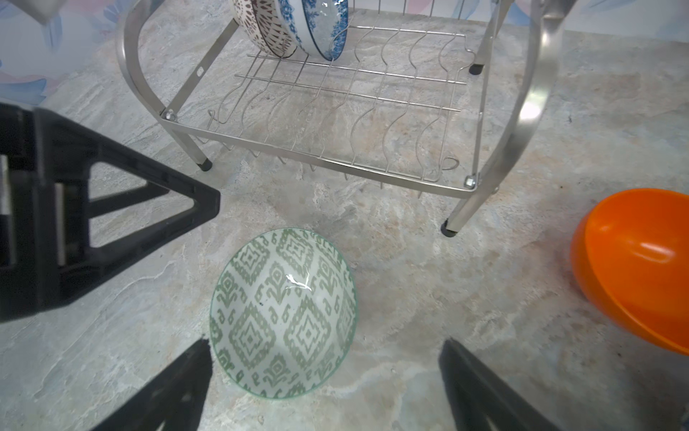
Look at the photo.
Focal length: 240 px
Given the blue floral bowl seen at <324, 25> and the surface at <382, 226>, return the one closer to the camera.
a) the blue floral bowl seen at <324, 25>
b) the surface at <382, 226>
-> b) the surface at <382, 226>
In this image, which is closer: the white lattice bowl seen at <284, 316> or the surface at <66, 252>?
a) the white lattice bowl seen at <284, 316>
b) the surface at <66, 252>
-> b) the surface at <66, 252>
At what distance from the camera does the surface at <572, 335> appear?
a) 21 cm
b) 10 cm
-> a) 21 cm
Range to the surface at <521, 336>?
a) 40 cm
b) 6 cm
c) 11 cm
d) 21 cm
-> d) 21 cm
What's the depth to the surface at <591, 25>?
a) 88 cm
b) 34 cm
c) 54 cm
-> b) 34 cm
